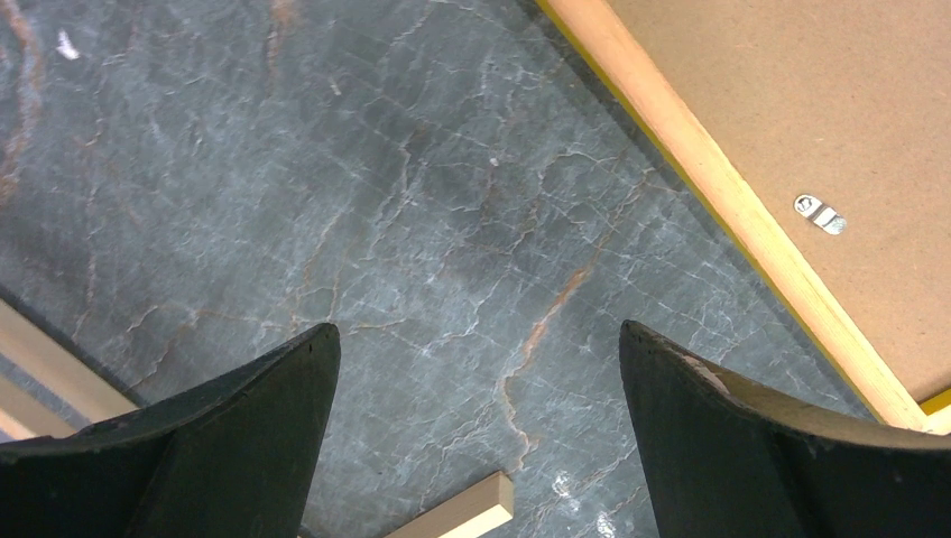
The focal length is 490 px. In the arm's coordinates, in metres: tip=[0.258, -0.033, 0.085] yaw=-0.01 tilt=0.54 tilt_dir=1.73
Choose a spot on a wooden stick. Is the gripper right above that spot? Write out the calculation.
Wooden stick: pixel (30, 350)
Going straight down, the gripper lands at: (495, 253)
Offset right in the image ≈ -0.233 m
Offset up in the image ≈ -0.051 m
Image right, in the arm's axes = (cos(yaw), sin(yaw)) = (cos(-0.01), sin(-0.01)) = (1.000, -0.010)
Image up, in the arm's axes = (-sin(yaw), cos(yaw)) = (0.010, 1.000)
Move = offset right × image right + offset up × image up = -0.233 × (1.000, -0.010) + (-0.051) × (0.010, 1.000) = (-0.234, -0.049) m
Target = tip + move = (0.258, -0.033) + (-0.234, -0.049) = (0.024, -0.082) m
Distance to move = √((-0.234)² + (-0.049)²) = 0.239 m
Lined up (within 0.02 m)? 0.239 ≥ 0.02, so no
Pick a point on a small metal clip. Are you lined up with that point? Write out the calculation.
Small metal clip: pixel (813, 210)
Going straight down, the gripper lands at: (495, 253)
Offset right in the image ≈ 0.130 m
Offset up in the image ≈ 0.024 m
Image right, in the arm's axes = (cos(yaw), sin(yaw)) = (cos(-0.01), sin(-0.01)) = (1.000, -0.010)
Image up, in the arm's axes = (-sin(yaw), cos(yaw)) = (0.010, 1.000)
Move = offset right × image right + offset up × image up = 0.130 × (1.000, -0.010) + 0.024 × (0.010, 1.000) = (0.130, 0.023) m
Target = tip + move = (0.258, -0.033) + (0.130, 0.023) = (0.388, -0.010) m
Distance to move = √(0.130² + 0.023²) = 0.132 m
Lined up (within 0.02 m)? 0.132 ≥ 0.02, so no
